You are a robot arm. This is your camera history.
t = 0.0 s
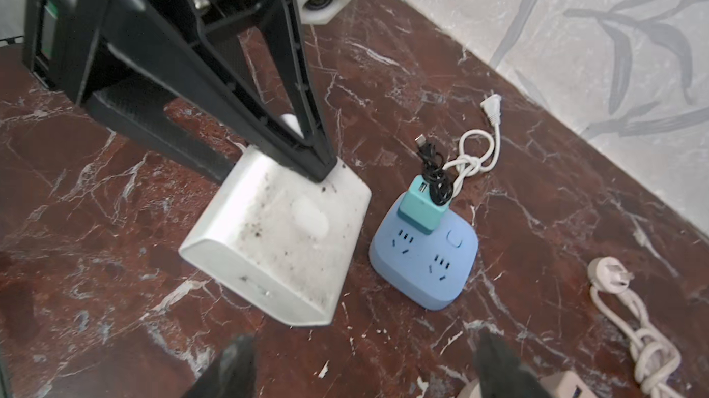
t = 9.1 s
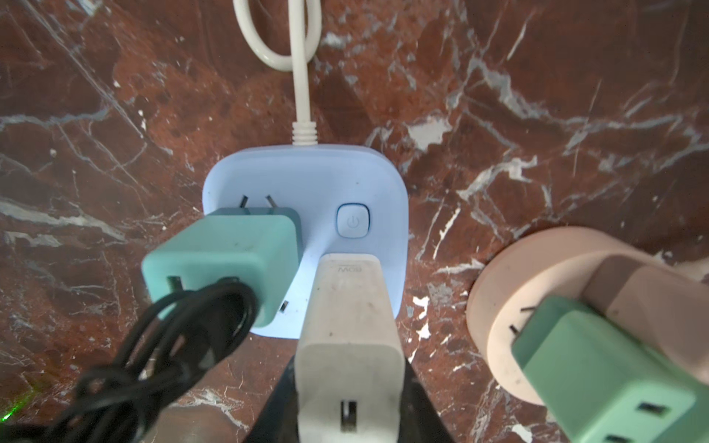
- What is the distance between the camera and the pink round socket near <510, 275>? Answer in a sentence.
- From the viewpoint of this photo, the pink round socket near <510, 275> is 0.136 m away.
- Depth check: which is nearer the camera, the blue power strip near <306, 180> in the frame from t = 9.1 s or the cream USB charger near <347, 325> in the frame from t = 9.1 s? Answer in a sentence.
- Looking at the blue power strip near <306, 180> in the frame from t = 9.1 s and the cream USB charger near <347, 325> in the frame from t = 9.1 s, the camera sits closer to the cream USB charger.
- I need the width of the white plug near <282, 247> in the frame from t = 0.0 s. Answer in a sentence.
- For the white plug near <282, 247> in the frame from t = 0.0 s, the width is 0.054 m.
